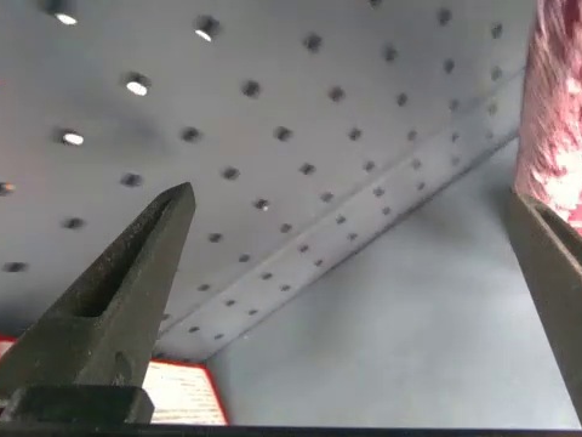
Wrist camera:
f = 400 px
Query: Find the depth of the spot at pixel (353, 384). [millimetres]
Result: 213mm.
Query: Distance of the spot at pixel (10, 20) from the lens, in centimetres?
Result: 9.0cm.
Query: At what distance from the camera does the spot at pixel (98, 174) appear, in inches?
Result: 5.0in.
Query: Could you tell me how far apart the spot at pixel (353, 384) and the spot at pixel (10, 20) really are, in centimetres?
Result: 20.5cm.
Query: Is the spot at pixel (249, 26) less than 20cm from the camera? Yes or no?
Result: Yes.
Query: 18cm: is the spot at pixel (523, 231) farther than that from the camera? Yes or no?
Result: No.
